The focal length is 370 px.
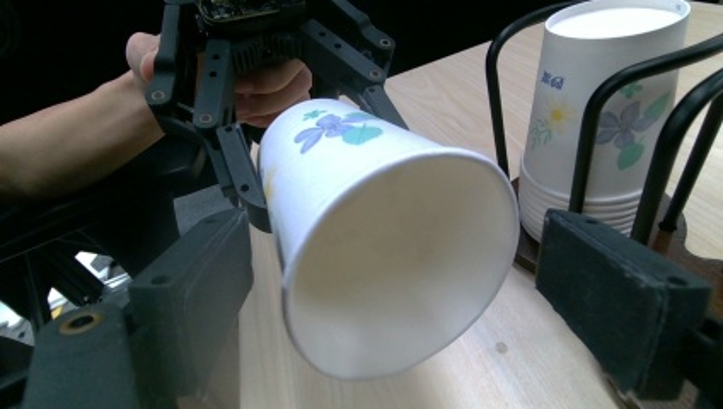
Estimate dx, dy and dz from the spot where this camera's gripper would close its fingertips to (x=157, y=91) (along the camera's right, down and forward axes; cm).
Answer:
(-8.9, -5.1, 3.3)

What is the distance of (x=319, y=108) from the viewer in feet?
0.425

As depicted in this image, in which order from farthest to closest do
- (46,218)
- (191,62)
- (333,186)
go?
(46,218)
(191,62)
(333,186)

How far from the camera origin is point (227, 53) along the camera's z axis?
159 millimetres

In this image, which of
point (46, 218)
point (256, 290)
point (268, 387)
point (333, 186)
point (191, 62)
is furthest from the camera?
point (46, 218)

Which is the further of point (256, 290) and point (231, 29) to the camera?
point (256, 290)

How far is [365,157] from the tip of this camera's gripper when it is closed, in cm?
3.6

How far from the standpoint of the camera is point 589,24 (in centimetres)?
16.3

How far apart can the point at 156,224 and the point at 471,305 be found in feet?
1.285

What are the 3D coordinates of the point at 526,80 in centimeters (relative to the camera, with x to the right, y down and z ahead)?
(18.7, -13.9, 41.6)

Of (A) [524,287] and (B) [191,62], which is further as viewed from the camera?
(A) [524,287]

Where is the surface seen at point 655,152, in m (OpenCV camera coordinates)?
(0.103, -0.018, 0.128)

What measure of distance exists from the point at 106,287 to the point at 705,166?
5.441ft

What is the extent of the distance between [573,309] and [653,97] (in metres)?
0.131

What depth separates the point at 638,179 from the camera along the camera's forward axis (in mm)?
180

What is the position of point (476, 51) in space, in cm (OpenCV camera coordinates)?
(15.9, -20.9, 50.7)

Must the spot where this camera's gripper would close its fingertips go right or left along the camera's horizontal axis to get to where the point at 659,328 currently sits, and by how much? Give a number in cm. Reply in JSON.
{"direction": "right", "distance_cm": 4.0}

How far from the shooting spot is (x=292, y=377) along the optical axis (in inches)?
8.53

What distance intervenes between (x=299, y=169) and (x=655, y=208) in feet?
0.443

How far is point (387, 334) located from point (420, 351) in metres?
0.011

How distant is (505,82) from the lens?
1.382ft

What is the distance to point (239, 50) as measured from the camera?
16.8 cm

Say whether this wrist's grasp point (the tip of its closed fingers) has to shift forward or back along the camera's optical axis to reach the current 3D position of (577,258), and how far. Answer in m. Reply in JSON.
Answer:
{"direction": "back", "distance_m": 0.034}

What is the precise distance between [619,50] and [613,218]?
0.086m

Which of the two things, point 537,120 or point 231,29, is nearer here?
point 231,29

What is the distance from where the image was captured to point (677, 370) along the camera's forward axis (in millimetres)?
62

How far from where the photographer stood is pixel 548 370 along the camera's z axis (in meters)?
0.185
